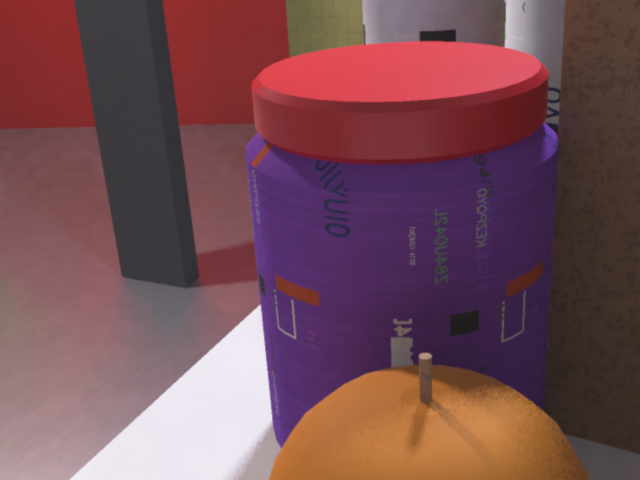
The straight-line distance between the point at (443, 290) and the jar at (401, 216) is 22 mm.
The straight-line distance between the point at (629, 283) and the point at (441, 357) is 62 mm.
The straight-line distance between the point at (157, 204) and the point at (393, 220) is 1923 mm.
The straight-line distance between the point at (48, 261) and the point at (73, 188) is 644 mm.
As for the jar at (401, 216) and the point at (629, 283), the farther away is the point at (629, 283).
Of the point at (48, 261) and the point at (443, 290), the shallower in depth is the point at (443, 290).
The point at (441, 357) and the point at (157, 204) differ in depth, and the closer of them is the point at (441, 357).
